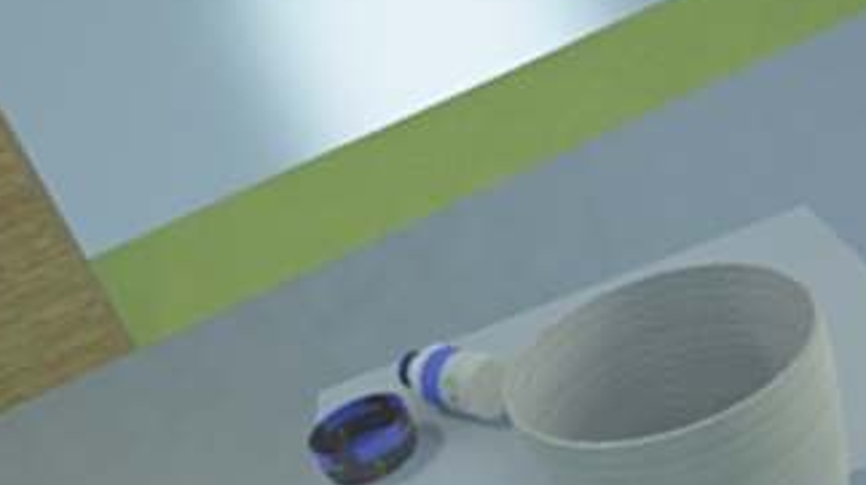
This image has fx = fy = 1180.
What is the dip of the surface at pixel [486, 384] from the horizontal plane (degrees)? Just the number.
89
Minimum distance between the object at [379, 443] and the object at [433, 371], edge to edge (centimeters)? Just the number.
1.5
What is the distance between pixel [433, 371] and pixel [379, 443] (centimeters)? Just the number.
7.5
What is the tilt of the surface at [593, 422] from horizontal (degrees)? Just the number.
83
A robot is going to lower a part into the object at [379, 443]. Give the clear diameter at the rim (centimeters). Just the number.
7.8
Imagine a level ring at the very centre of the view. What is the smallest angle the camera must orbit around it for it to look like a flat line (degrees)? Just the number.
20
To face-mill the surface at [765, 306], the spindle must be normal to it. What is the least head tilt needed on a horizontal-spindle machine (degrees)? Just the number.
3
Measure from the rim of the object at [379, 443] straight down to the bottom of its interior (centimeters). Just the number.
3.0
